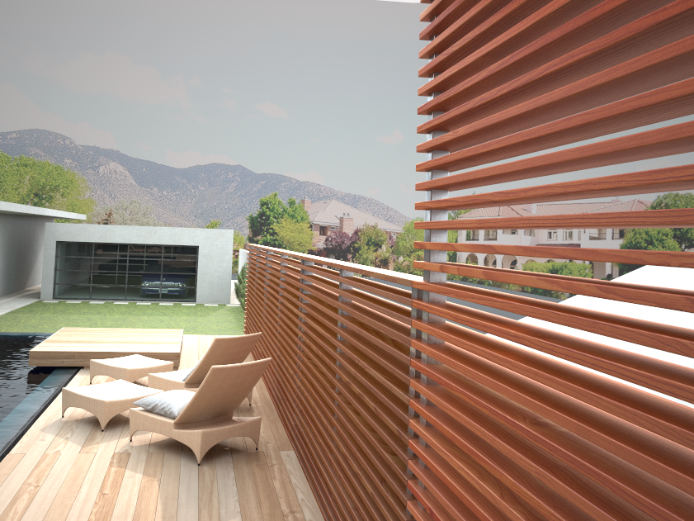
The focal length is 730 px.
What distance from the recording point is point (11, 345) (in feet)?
38.8

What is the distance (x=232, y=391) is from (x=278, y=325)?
204 centimetres

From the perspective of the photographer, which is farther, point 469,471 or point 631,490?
point 469,471

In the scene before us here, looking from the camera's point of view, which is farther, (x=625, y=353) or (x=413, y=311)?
(x=413, y=311)

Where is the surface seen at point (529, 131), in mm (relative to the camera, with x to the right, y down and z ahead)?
(536, -378, 2133)

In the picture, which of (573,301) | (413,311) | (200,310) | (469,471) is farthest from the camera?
(200,310)

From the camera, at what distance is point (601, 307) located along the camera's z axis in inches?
562

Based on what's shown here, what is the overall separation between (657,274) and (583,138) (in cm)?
1415

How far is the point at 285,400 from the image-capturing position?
7450 mm

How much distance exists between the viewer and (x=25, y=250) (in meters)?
29.9

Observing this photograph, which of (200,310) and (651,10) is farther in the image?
(200,310)

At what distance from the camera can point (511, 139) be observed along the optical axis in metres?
2.26

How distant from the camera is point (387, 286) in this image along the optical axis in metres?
4.16

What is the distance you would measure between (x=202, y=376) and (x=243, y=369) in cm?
190

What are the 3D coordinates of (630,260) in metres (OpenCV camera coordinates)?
(0.63, 0.00, 1.64)

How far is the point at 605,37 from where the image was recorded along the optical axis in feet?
5.68

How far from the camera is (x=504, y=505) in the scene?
90.4 inches

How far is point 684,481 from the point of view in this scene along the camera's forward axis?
4.86ft

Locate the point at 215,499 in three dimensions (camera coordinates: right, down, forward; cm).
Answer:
(-95, 171, 547)

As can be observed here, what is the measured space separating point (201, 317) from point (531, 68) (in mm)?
20994

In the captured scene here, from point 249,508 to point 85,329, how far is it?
25.9 feet

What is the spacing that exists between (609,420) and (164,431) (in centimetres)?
521

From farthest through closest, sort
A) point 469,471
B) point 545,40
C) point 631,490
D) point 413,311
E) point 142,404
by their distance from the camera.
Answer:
point 142,404
point 413,311
point 469,471
point 545,40
point 631,490
